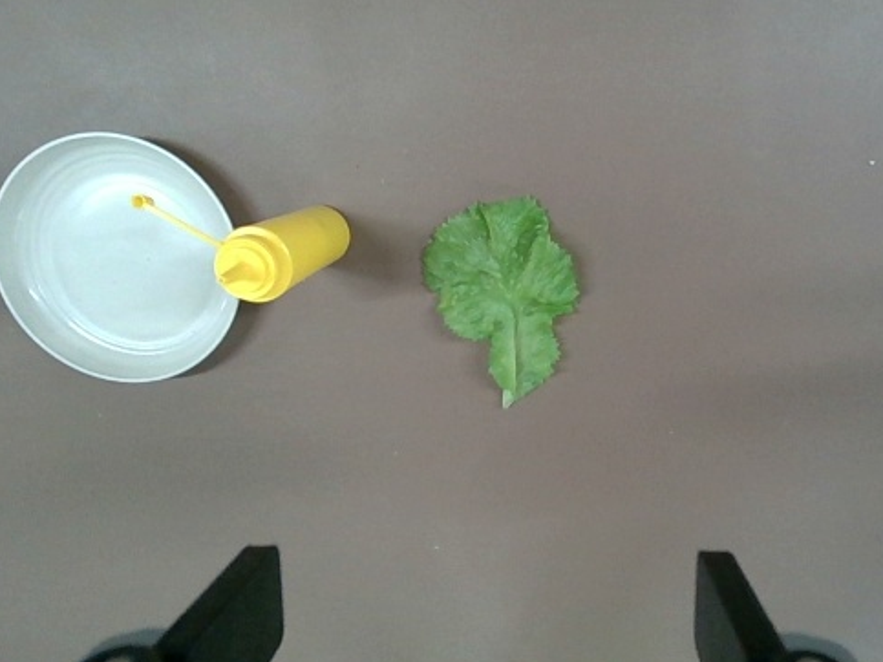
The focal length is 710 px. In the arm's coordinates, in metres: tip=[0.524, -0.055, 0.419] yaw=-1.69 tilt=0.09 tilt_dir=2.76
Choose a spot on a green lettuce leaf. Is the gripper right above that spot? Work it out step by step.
Green lettuce leaf: pixel (498, 275)
Spot straight below the gripper: (534, 283)
Error right in the picture ≈ -0.029 m
Error up in the picture ≈ 0.007 m
Picture right, in the arm's axes = (cos(yaw), sin(yaw)) = (cos(-1.69), sin(-1.69)) = (-0.119, -0.993)
Picture up, in the arm's axes = (-sin(yaw), cos(yaw)) = (0.993, -0.119)
Move = error right × picture right + error up × picture up = -0.029 × (-0.119, -0.993) + 0.007 × (0.993, -0.119) = (0.010, 0.028) m
Goal = tip + move = (0.524, -0.055) + (0.010, 0.028) = (0.534, -0.027) m
Length of the move = √(0.010² + 0.028²) = 0.030 m
Lined up (within 0.02 m)? 0.030 ≥ 0.02, so no
